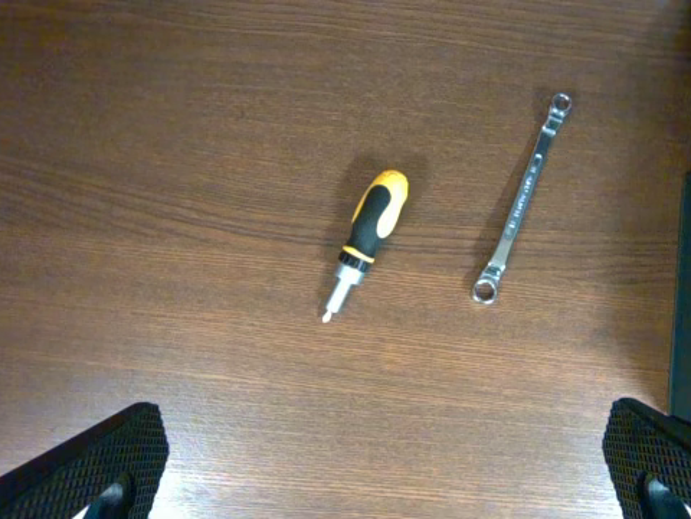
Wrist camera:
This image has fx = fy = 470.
What's the distance to the spot at (638, 421) from the camera position?

3.1 inches

How far from the camera would you say the spot at (310, 133) is?

14.3 inches

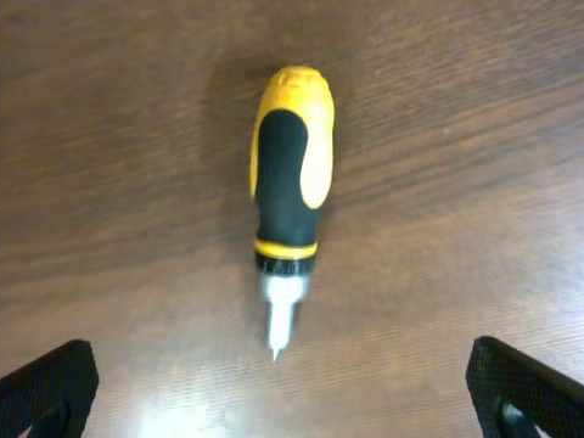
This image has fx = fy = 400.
What's the distance to the spot at (7, 82) from the camera position?

6.5 inches

How far from the camera would you say the spot at (551, 297) is?

6.5 inches

